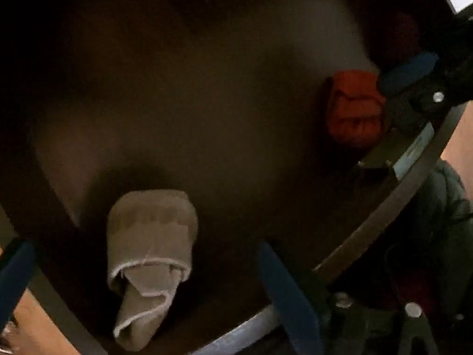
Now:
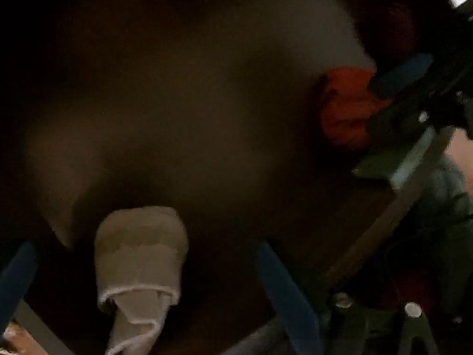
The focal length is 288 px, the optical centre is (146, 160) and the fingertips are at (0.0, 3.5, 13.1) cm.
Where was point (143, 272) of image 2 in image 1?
[155, 247]
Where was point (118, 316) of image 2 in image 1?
[128, 291]
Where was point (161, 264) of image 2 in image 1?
[173, 240]
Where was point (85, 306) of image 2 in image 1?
[95, 286]
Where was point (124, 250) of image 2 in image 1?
[137, 226]
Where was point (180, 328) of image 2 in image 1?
[188, 309]
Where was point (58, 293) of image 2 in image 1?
[68, 267]
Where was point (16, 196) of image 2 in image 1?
[32, 173]
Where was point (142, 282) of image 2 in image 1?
[154, 256]
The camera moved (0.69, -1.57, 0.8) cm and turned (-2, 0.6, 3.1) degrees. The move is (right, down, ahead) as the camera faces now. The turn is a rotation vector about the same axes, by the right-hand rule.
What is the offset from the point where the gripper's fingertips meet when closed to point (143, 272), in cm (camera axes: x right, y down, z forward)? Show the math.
Same point in image 1: (155, 247)
Lens distortion: too large to triangulate
Estimated depth ≈ 12.9 cm
Right of the camera ≈ -0.1 cm
Down from the camera ≈ 5.2 cm
From the fingertips = (right, down, depth) − fingertips = (-0.1, 5.2, 12.9) − (0.0, 3.5, 13.1) = (-0.1, 1.7, -0.2) cm
Would closing now pinch that exact spot? maybe
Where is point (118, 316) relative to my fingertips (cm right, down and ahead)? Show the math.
Same point in image 1: (128, 291)
Lens distortion: too large to triangulate
Estimated depth ≈ 12.8 cm
Right of the camera ≈ -1.4 cm
Down from the camera ≈ 7.8 cm
From the fingertips = (right, down, depth) − fingertips = (-1.4, 7.8, 12.8) − (0.0, 3.5, 13.1) = (-1.4, 4.3, -0.3) cm
Would closing now pinch that exact spot? no
